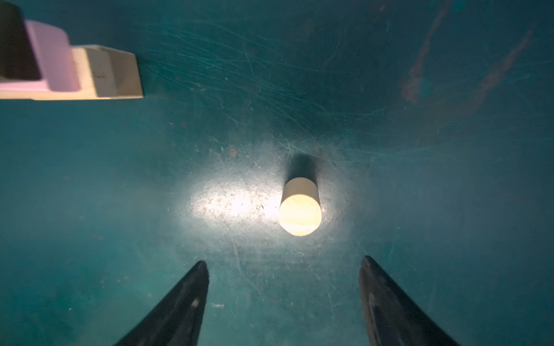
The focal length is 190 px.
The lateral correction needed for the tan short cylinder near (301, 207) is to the right.
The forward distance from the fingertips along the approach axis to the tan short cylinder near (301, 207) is 4.1 centimeters.
